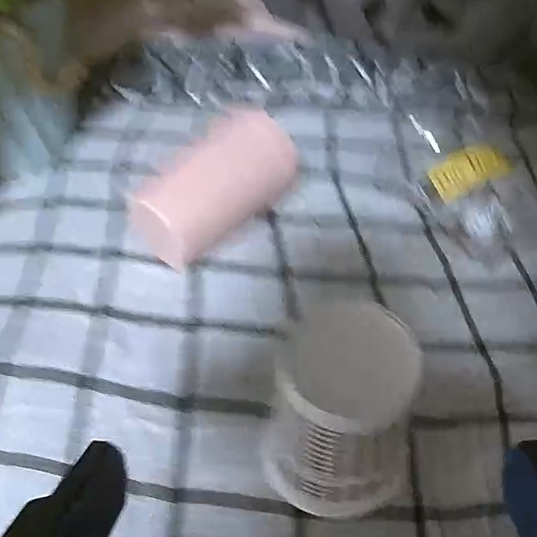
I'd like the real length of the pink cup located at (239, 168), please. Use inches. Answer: 4.6
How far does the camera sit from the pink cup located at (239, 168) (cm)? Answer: 32.0
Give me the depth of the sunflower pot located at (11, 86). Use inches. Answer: 12.5
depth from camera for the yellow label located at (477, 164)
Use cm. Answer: 31.6
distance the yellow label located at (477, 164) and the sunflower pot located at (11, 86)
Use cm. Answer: 35.4
